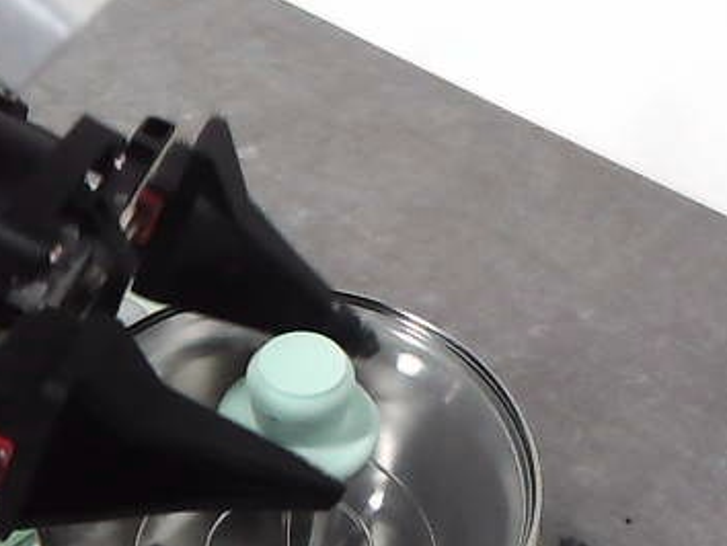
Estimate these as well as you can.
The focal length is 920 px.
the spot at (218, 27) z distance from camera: 83.0 cm
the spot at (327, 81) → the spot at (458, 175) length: 16.0 cm
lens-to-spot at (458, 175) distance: 68.8 cm
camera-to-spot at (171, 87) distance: 74.3 cm
